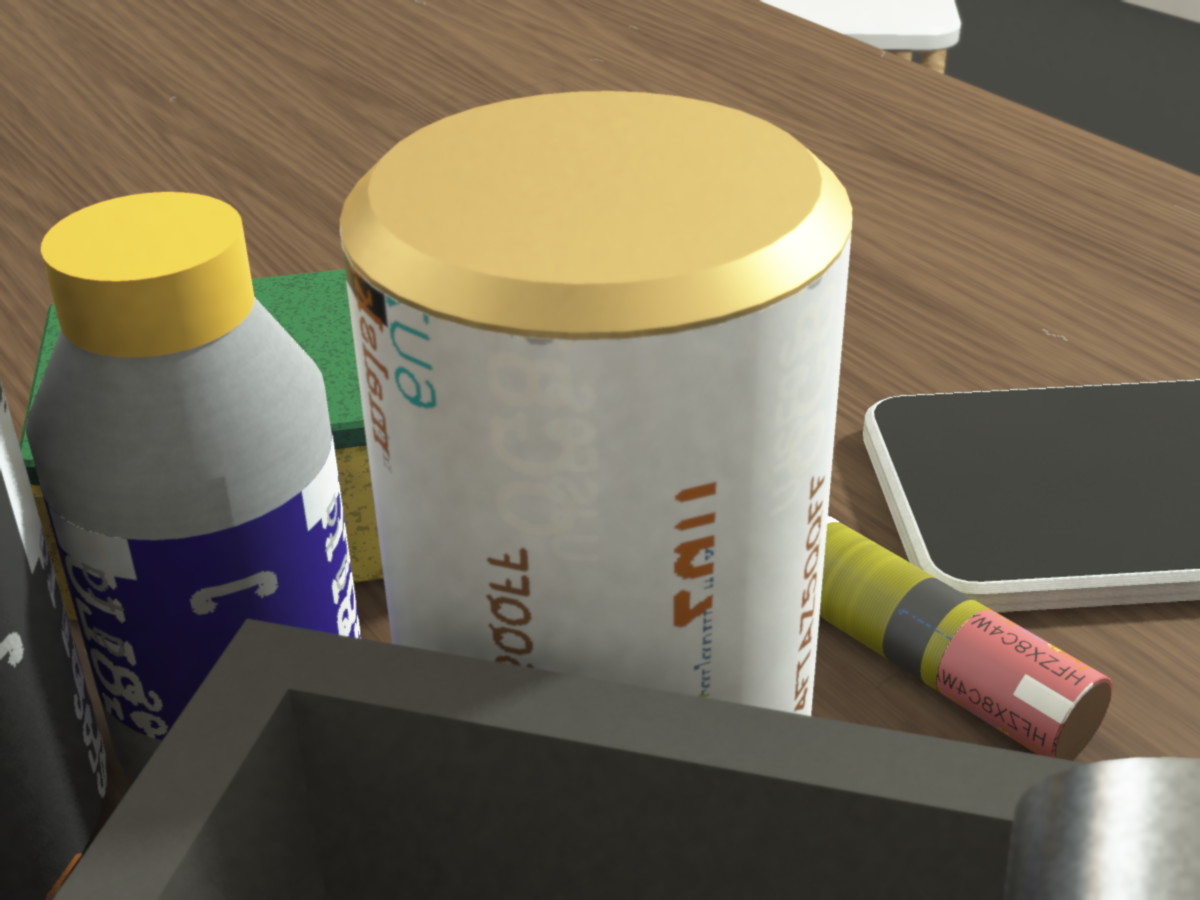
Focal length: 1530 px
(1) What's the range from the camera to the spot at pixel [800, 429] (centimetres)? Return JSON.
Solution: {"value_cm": 19.4}
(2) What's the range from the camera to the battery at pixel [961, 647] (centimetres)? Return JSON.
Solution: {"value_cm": 27.8}
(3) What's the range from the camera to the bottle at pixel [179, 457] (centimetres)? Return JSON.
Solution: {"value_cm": 23.2}
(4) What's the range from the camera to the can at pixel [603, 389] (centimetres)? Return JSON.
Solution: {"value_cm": 17.6}
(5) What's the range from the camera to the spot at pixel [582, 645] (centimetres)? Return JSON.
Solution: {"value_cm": 19.8}
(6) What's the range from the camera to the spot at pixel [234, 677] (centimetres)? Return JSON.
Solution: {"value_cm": 18.9}
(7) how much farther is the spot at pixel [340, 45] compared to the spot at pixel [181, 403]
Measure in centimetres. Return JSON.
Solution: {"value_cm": 35.7}
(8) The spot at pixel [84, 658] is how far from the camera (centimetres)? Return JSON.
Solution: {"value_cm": 30.4}
